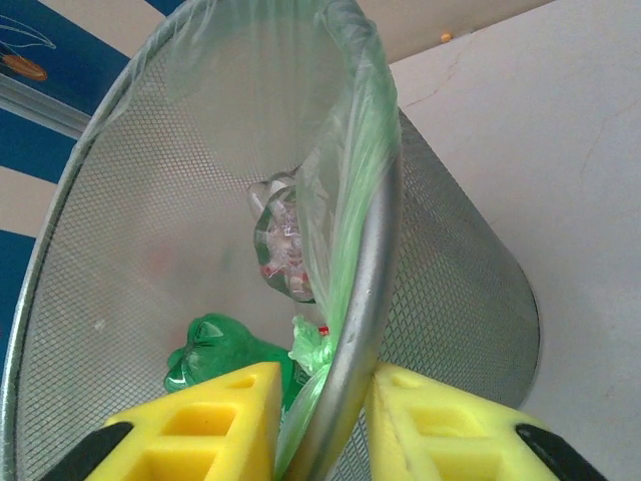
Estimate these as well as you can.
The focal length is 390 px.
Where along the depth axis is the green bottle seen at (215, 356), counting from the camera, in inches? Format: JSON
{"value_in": 9.5}

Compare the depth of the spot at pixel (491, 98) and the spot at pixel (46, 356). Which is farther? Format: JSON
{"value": "spot at pixel (491, 98)"}

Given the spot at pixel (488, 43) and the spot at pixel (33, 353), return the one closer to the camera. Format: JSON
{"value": "spot at pixel (33, 353)"}

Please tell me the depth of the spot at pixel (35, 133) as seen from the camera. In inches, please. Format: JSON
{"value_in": 28.3}

